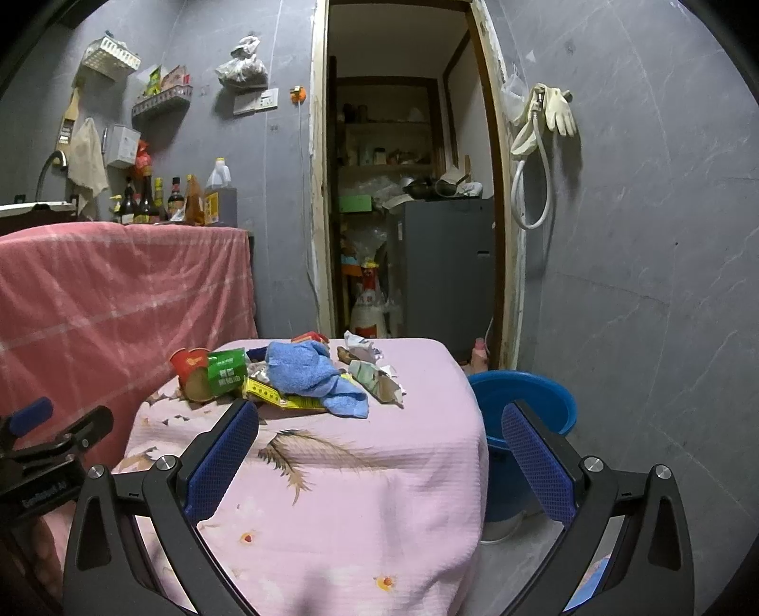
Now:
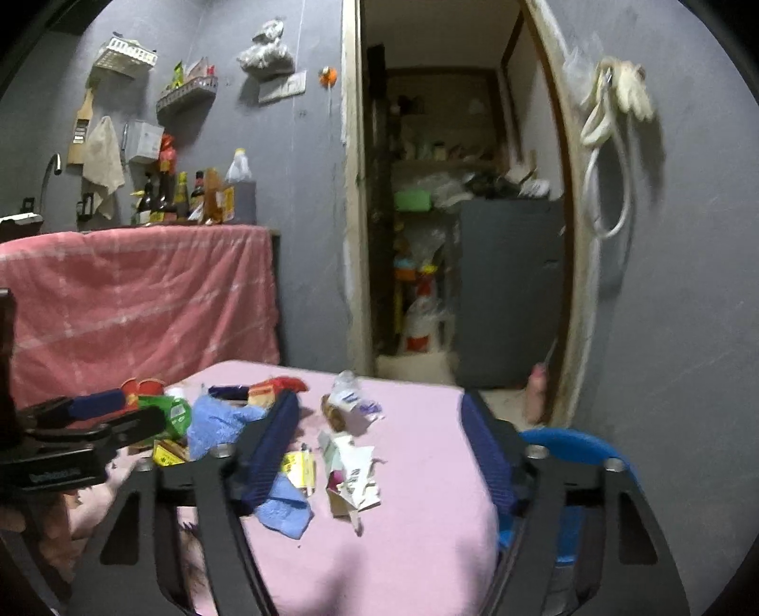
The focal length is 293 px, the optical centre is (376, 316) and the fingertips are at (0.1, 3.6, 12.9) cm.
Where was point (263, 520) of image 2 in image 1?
[337, 411]
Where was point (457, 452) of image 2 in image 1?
[440, 368]
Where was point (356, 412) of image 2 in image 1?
[369, 351]
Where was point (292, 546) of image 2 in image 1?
[365, 422]
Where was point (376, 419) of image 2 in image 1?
[379, 358]
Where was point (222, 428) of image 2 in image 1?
[306, 351]
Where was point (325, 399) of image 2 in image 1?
[340, 349]
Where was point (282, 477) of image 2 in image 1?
[346, 381]
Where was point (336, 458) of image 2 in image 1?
[368, 373]
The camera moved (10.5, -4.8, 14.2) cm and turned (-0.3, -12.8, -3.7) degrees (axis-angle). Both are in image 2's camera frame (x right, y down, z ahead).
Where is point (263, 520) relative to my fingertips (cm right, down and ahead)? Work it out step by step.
In image 1: (337, 411)
Lens distortion: too large to triangulate
Estimated depth ~ 16.5 cm
Right of the camera ~ -8.4 cm
Down from the camera ~ 15.2 cm
From the fingertips = (right, down, depth) - fingertips = (-8.4, 15.2, 16.5) - (0.1, 3.6, 12.9) = (-8.5, 11.6, 3.6) cm
Would the fingertips close on that exact spot? no
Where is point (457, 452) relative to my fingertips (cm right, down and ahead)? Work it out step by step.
In image 1: (440, 368)
Lens distortion: too large to triangulate
Estimated depth ~ 25.5 cm
Right of the camera ~ 7.9 cm
Down from the camera ~ 13.3 cm
From the fingertips = (right, down, depth) - fingertips = (7.9, 13.3, 25.5) - (0.1, 3.6, 12.9) = (7.8, 9.7, 12.6) cm
Would the fingertips close on that exact spot? no
